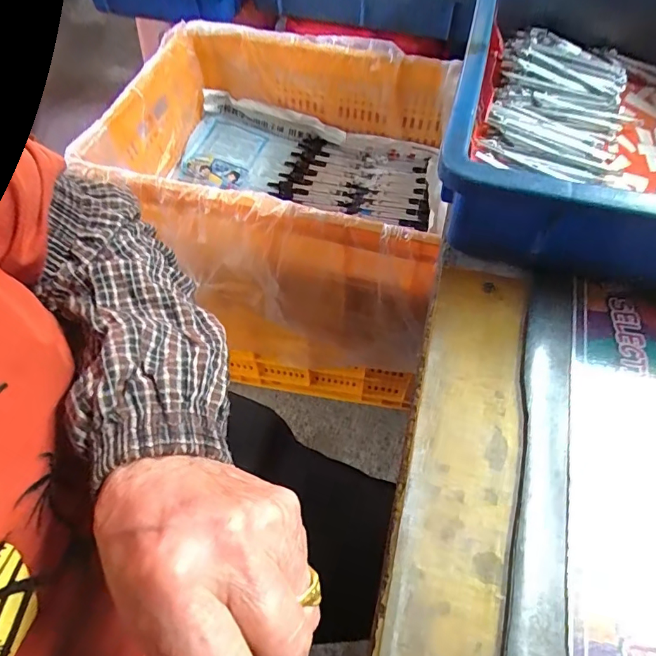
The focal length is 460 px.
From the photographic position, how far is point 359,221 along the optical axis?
0.487 metres

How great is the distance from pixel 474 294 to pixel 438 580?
16.8 centimetres

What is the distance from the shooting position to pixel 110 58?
1.592 m

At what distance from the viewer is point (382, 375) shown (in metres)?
0.842

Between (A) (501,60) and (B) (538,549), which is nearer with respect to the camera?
(B) (538,549)

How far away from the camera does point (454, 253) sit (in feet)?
1.037

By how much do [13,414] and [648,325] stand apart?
1.147ft

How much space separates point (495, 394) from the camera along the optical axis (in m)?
0.256

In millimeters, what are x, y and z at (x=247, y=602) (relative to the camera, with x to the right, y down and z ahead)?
(-27, 93, 156)

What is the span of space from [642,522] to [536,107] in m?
0.306

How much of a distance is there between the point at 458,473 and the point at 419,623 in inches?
2.77

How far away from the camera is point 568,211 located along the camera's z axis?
244mm

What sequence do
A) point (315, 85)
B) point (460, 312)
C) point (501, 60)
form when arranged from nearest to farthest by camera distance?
point (460, 312) < point (501, 60) < point (315, 85)

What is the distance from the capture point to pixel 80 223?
0.293 metres

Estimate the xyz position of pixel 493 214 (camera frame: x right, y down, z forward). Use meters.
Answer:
(0.097, -0.067, 0.272)

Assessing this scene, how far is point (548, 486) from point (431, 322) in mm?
110

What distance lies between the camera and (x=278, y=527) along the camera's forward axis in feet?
0.575

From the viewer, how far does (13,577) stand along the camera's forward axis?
0.697 feet

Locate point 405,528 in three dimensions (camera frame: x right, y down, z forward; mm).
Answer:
(37, 96, 219)

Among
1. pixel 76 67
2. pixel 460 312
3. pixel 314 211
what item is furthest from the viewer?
pixel 76 67

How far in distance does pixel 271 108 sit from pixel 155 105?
0.196 metres

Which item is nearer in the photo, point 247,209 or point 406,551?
point 406,551

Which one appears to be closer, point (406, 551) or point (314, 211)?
point (406, 551)
